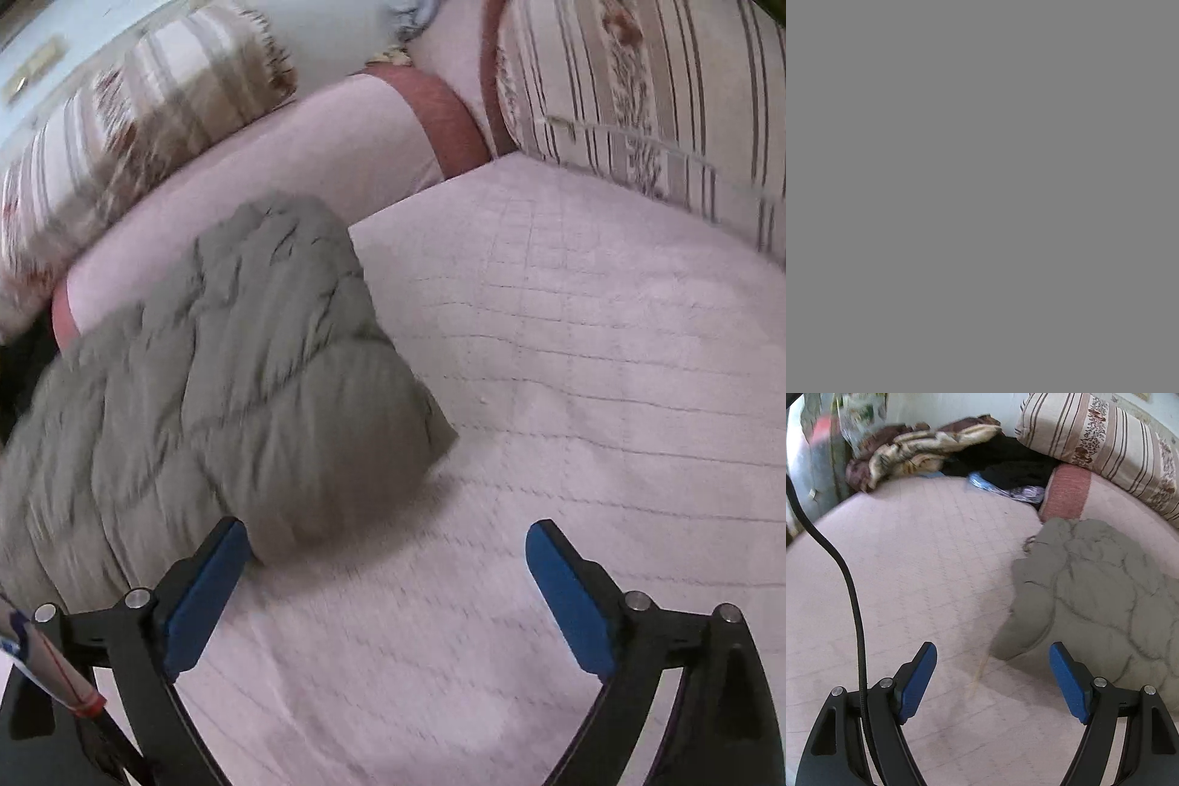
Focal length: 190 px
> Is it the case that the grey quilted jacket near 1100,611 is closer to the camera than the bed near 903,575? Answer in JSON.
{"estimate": true}
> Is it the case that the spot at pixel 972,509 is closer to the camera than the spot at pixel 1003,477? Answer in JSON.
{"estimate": true}
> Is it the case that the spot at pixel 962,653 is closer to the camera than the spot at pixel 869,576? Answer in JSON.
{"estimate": true}
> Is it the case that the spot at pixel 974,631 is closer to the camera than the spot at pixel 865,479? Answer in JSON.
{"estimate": true}
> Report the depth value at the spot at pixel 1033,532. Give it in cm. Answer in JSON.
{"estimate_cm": 44.0}
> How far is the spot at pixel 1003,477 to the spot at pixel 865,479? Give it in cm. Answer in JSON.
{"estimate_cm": 42.0}
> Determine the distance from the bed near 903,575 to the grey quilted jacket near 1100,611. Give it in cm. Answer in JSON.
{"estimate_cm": 27.2}
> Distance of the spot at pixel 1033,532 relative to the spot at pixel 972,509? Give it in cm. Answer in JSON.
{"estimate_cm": 16.3}
